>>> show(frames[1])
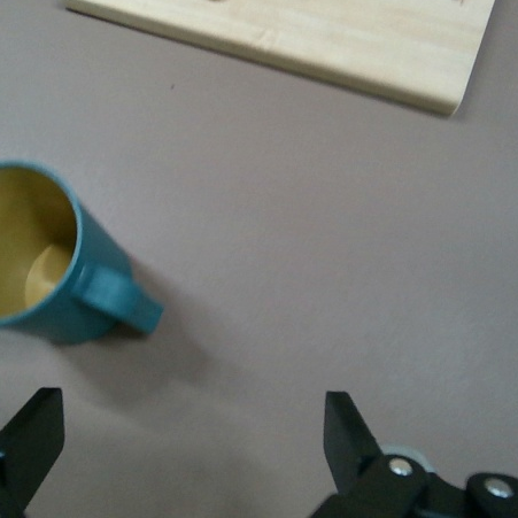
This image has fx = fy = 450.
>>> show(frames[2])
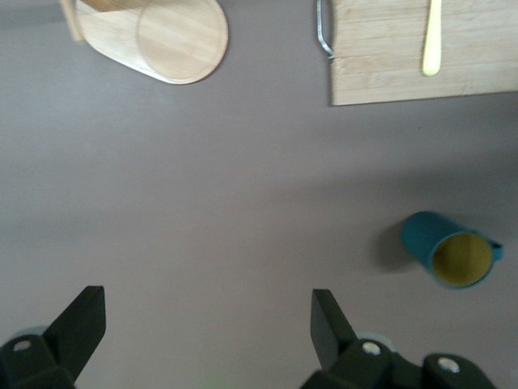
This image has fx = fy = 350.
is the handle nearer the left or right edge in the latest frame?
right

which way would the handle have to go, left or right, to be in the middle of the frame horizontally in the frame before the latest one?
right

